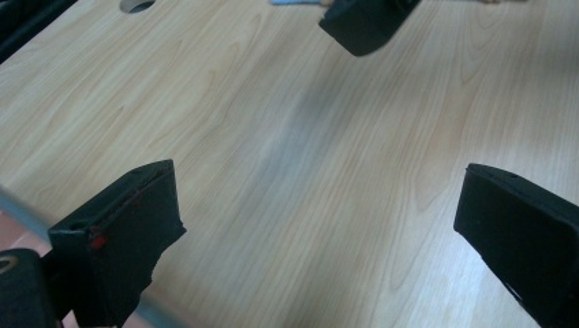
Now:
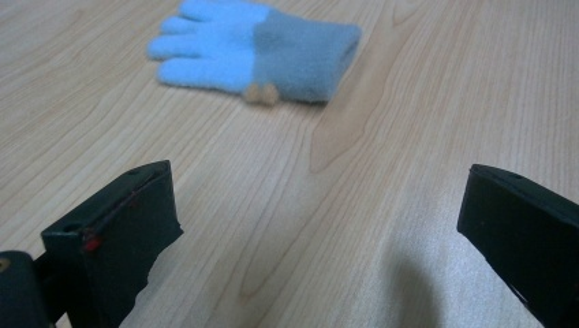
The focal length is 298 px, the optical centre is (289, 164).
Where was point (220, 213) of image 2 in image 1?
[368, 236]
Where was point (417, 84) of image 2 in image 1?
[484, 135]
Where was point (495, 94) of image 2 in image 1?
[542, 144]
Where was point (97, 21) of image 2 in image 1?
[229, 80]
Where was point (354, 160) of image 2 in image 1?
[447, 197]
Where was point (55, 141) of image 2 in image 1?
[241, 186]
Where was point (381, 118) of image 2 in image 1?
[461, 165]
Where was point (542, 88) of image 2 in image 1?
[578, 137]
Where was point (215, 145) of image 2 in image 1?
[351, 188]
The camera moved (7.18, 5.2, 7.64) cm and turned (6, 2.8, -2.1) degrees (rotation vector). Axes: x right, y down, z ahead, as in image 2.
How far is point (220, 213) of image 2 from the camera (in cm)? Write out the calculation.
Match in image 1: (368, 236)
Lens distortion: small
With the camera's turn undone = (368, 236) rotated by (-6, -2.8, 2.1) degrees = (352, 272)
Shift in x = 352 − 220 = 132 px
Pixels from centre = 352 − 289 = 63 px
Depth = (focal length × move right − pixels from centre × move ahead) / shift = (298 × 7.18 − 63 × 7.64) / 132 = (2139.64 − 481.32) / 132 = 1658.32 / 132 = 12.6 cm
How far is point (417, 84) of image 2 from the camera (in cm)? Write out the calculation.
Match in image 1: (484, 135)
Lens distortion: small
With the camera's turn undone = (484, 135) rotated by (-6, -2.8, 2.1) degrees = (464, 173)
Shift in y = 173 − 84 = 89 px
Pixels from centre = 173 − 164 = 9 px
Depth = (focal length × move down − pixels from centre × move ahead) / shift = (298 × 5.2 − 9 × 7.64) / 89 = (1549.6 − 68.76) / 89 = 1480.84 / 89 = 16.6 cm
